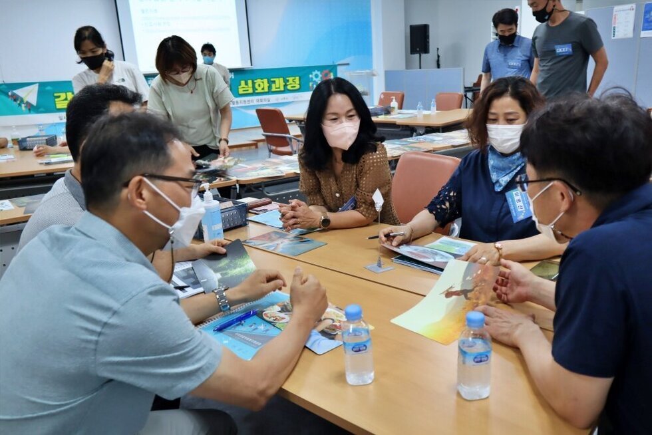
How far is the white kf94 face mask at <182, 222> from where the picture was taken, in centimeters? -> About 131.8 centimeters.
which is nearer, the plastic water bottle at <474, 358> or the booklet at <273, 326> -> The closer one is the plastic water bottle.
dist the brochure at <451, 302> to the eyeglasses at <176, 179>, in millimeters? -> Best guess: 666 millimeters.
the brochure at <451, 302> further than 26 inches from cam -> Yes.
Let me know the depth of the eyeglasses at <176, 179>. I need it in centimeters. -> The camera is 128.5 centimeters from the eyeglasses at <176, 179>.
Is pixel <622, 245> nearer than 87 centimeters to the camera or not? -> No.
